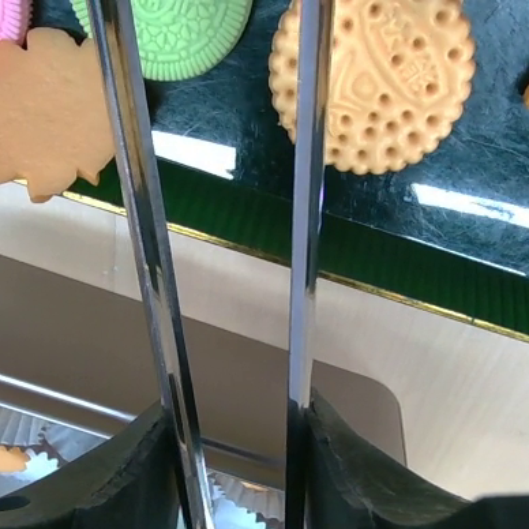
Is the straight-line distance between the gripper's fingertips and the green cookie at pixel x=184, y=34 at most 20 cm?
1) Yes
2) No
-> 1) Yes
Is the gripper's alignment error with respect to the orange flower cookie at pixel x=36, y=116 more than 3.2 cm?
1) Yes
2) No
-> 1) Yes
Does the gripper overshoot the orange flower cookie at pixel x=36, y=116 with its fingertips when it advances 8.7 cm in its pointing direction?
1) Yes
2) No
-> 1) Yes
